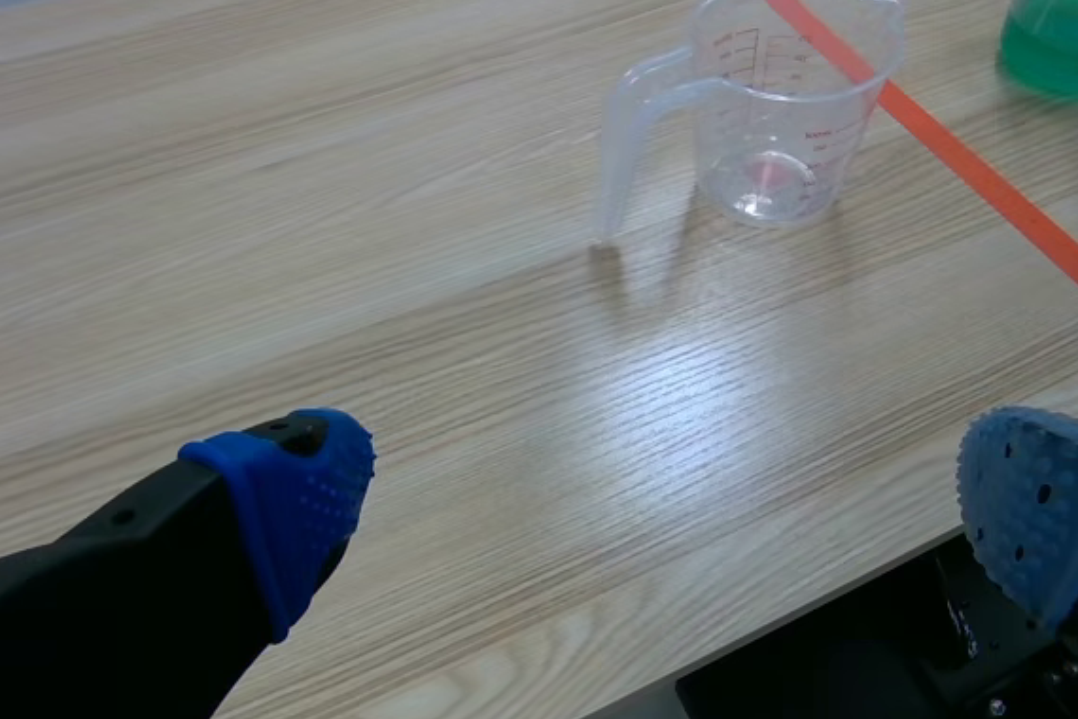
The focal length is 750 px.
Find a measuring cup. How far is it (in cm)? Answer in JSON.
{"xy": [780, 114], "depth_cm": 30.5}
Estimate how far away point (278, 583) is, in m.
0.093
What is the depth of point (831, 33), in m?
0.352
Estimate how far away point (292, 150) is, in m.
0.420
